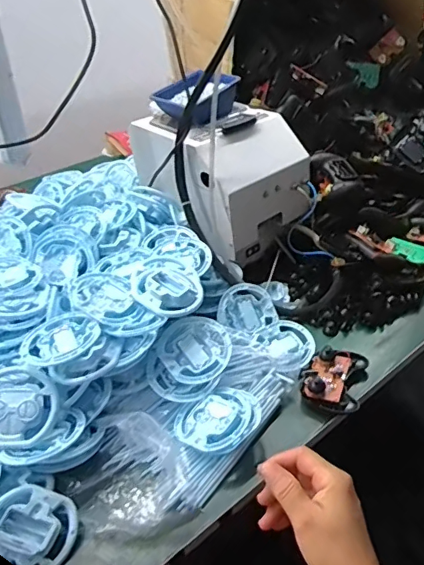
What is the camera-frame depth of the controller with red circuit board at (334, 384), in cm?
77.2
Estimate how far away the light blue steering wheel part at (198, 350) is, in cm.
74.0
